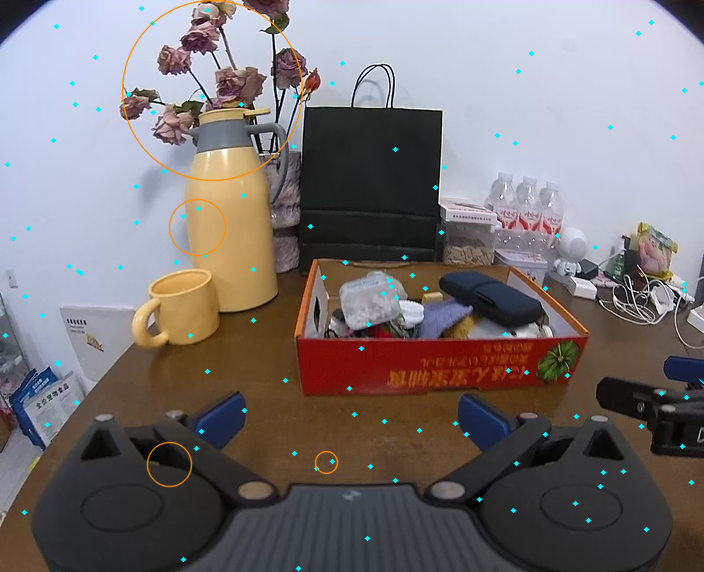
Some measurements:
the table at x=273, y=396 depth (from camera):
32.7 centimeters
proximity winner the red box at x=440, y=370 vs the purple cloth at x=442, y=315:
the red box
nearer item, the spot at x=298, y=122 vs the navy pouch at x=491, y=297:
the navy pouch at x=491, y=297
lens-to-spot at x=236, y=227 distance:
43.6 centimeters
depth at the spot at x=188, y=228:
43.8 centimeters
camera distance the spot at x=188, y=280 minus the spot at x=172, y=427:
36.1 centimeters
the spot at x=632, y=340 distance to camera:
42.4 centimeters
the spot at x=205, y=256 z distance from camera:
44.3 centimeters
